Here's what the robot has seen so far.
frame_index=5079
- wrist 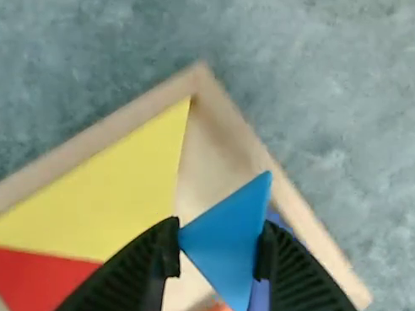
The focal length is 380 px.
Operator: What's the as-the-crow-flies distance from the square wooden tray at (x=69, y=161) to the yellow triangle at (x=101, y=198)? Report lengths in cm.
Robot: 1.9 centimeters.
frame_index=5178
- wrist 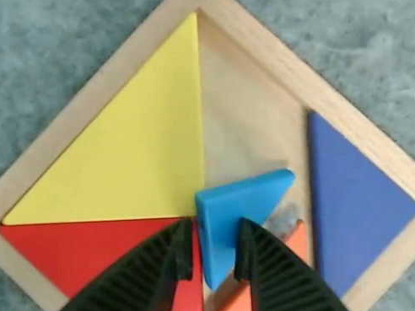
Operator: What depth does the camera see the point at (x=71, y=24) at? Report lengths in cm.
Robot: 14.2 centimeters.
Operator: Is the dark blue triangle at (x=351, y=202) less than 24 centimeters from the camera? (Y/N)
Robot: Y.
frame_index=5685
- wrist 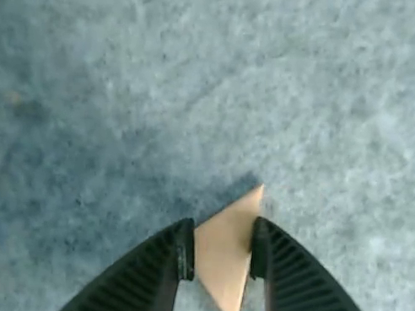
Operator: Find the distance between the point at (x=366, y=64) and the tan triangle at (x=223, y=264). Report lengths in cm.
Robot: 8.1 centimeters.
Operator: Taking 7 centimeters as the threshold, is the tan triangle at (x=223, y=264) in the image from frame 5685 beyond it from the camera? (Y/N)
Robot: Y.
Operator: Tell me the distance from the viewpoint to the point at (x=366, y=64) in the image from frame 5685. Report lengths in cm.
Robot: 12.5 centimeters.
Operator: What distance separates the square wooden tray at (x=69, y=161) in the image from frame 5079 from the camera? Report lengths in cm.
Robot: 14.6 centimeters.
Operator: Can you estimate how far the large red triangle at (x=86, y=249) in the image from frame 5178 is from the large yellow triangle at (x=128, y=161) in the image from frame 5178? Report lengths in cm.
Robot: 3.2 centimeters.
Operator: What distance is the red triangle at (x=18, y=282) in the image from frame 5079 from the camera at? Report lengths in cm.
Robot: 13.6 centimeters.
